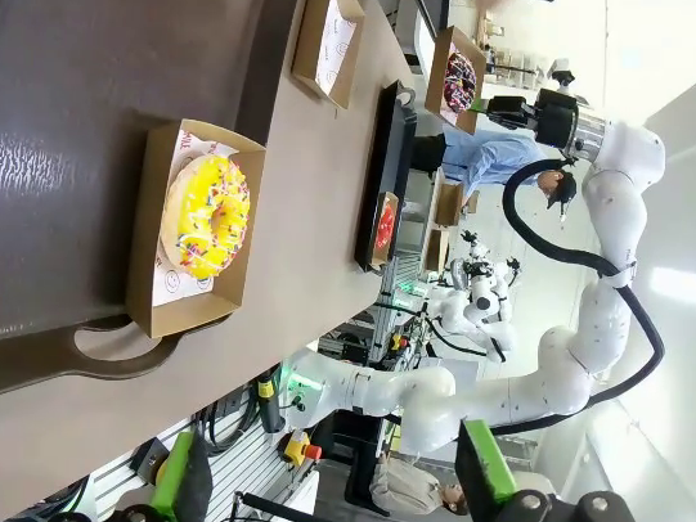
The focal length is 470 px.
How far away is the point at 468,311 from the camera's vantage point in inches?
95.28

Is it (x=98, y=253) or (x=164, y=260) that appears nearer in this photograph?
(x=98, y=253)

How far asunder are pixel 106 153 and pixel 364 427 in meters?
3.104

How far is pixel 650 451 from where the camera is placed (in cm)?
250.0

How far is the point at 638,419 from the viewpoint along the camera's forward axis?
9.248 ft

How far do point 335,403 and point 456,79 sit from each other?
0.765m

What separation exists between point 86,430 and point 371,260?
0.662 meters

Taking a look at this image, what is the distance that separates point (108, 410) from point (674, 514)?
297.5cm

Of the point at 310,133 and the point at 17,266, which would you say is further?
the point at 310,133

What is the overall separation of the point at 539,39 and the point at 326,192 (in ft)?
15.150

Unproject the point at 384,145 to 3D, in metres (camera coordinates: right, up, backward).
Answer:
(0.068, 0.219, -0.864)

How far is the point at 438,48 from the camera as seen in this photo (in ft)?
1.985

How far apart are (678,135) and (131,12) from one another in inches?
157.53

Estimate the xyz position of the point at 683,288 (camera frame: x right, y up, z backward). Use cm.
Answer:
(233.4, -16.9, -264.3)

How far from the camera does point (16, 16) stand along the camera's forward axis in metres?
0.166

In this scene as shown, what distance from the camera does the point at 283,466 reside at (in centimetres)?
116.4

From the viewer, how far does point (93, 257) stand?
26.3 cm

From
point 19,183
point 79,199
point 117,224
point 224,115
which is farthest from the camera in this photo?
point 224,115

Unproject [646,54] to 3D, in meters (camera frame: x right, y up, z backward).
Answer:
(2.841, 2.010, -3.502)

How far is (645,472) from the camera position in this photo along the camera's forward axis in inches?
96.83

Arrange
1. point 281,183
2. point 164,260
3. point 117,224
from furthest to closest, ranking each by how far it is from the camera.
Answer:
point 281,183, point 164,260, point 117,224

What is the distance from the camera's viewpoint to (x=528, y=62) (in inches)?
165.63

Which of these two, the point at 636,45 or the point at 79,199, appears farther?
the point at 636,45
